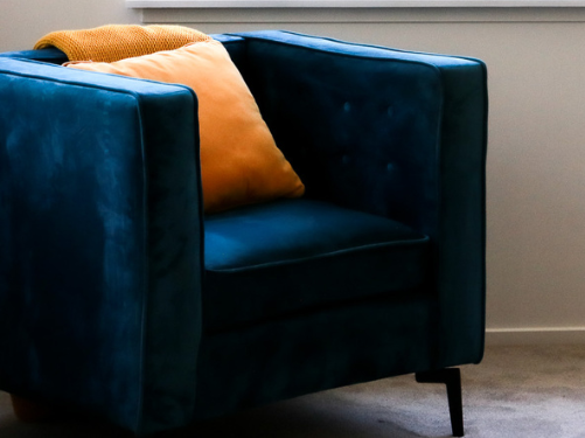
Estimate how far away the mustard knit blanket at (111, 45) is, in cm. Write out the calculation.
Endpoints: (35, 48), (195, 30)
True size ≈ 34.7 cm
Size in pixels = √((195 - 35)² + (48 - 30)²) = 161 px
Focal length ≈ 2270 px
Distance = focal length · true size / size in pixels = 2270 · 34.7 / 161 = 489.2 cm
